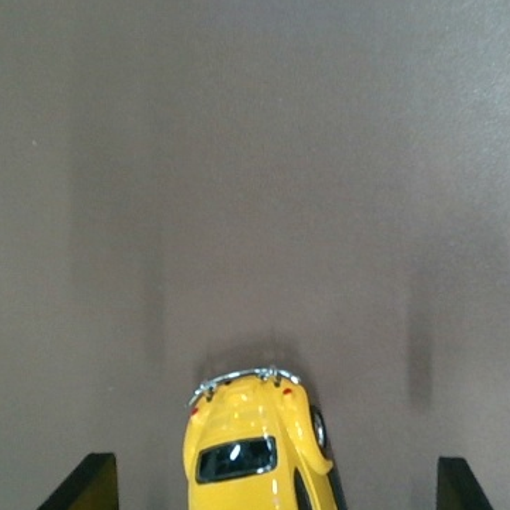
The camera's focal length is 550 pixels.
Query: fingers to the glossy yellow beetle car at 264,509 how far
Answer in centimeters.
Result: 1.3
